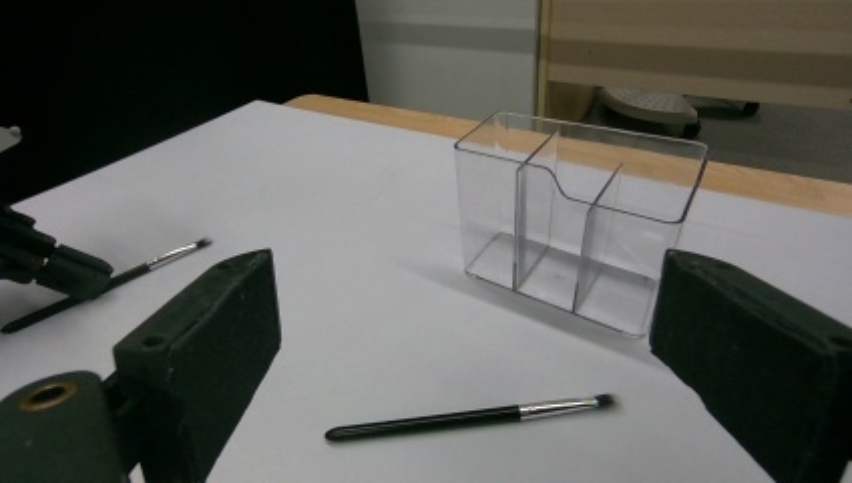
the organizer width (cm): 12.3
